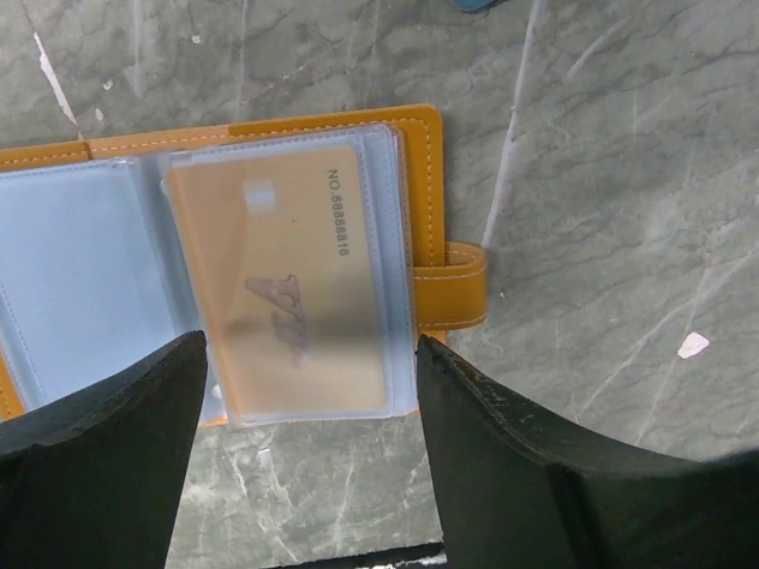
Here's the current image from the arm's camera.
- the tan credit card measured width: 5.4 cm.
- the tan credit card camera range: 14.5 cm.
